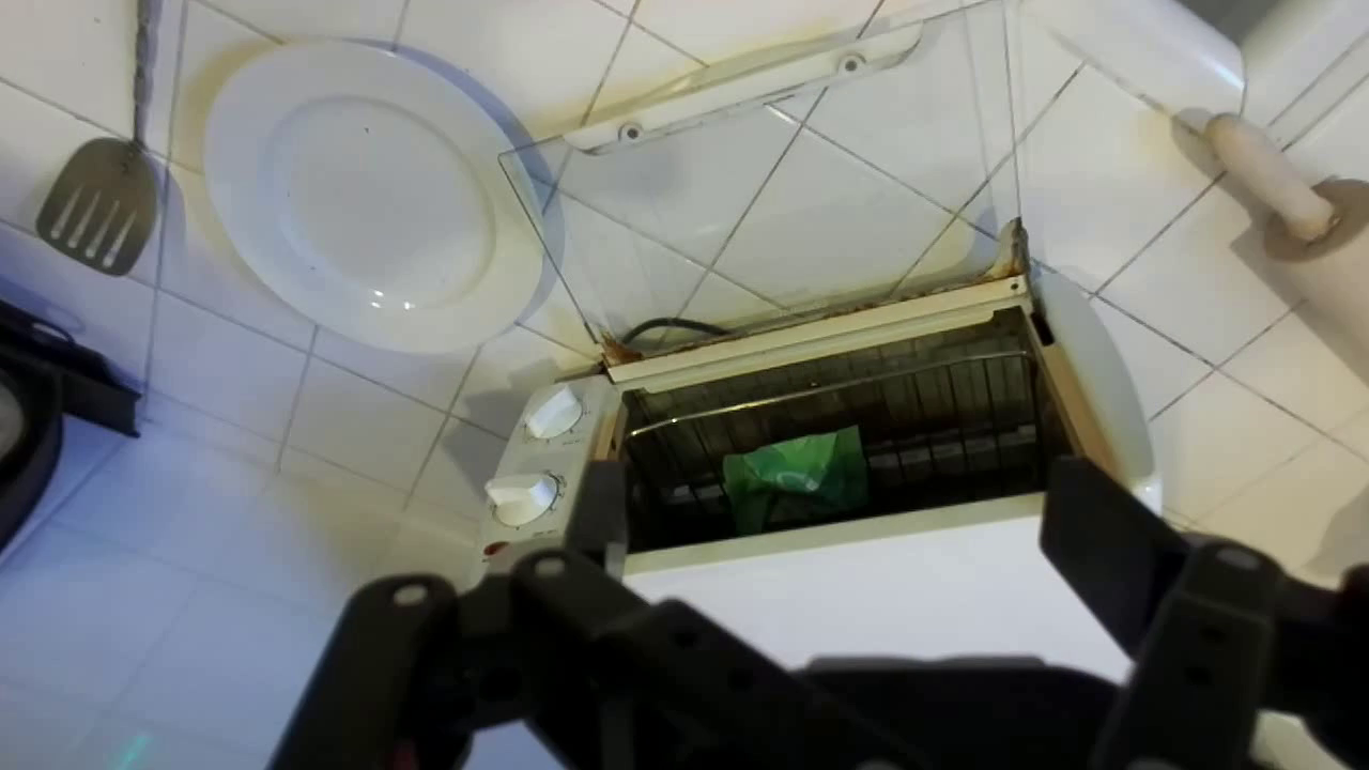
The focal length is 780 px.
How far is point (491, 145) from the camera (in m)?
0.460
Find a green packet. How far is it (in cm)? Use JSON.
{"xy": [797, 477], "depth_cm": 49.9}
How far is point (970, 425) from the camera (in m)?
0.505
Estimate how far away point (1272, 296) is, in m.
0.498
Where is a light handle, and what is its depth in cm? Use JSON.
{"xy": [739, 91], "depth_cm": 40.8}
